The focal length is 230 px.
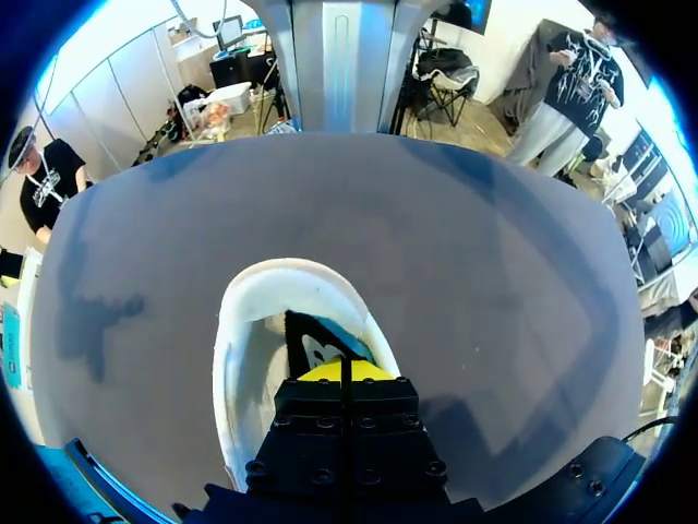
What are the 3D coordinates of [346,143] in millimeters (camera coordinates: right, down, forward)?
(-1, -160, 269)

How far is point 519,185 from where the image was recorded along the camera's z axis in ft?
0.860

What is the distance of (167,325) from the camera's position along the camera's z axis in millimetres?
170

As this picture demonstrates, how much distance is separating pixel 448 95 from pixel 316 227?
2456 mm

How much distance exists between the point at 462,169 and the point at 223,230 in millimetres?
301

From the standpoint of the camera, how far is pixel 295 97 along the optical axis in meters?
0.513

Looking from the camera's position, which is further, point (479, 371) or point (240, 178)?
point (240, 178)

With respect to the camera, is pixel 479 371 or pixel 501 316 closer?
pixel 479 371

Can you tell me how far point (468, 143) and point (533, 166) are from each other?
619 millimetres

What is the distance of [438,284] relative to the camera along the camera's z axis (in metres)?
0.196

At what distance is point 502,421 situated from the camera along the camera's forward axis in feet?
0.469

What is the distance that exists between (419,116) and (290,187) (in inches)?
77.83

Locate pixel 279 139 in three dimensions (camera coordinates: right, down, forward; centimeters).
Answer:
(-9.3, -17.6, 27.2)

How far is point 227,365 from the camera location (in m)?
0.103

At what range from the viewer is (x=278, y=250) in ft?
0.668

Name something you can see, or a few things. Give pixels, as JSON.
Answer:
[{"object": "dark insole", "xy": [311, 337]}]

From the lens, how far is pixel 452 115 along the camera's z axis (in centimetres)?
160.6

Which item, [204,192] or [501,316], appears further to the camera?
[204,192]
